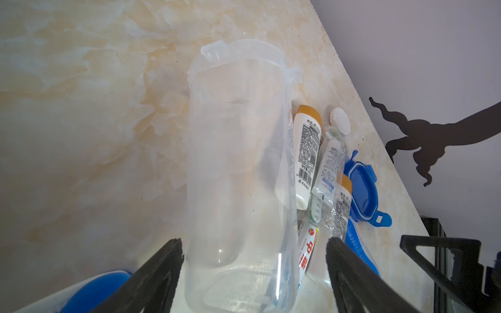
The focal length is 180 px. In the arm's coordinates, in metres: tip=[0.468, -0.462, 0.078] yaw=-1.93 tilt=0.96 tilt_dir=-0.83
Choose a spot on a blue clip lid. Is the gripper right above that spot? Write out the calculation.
Blue clip lid: at (364, 211)
Going straight down, the gripper lands at: (213, 238)
Offset right in the image ≈ 0.259 m
Offset up in the image ≈ 0.025 m
Image right, in the arm's axes = (cos(yaw), sin(yaw)) = (cos(-1.93), sin(-1.93)) = (-0.352, -0.936)
Image up, in the arm's axes = (-sin(yaw), cos(yaw)) = (0.936, -0.352)
Move = offset right * image right + offset up * image up = 0.259 * (-0.352, -0.936) + 0.025 * (0.936, -0.352) = (-0.068, -0.251) m
New position = tip + move = (0.468, -0.462) + (-0.068, -0.251) = (0.400, -0.713) m
Length of the move = sqrt((-0.068)^2 + (-0.251)^2) = 0.260 m
Lined up (within 0.02 m)? 0.260 >= 0.02, so no
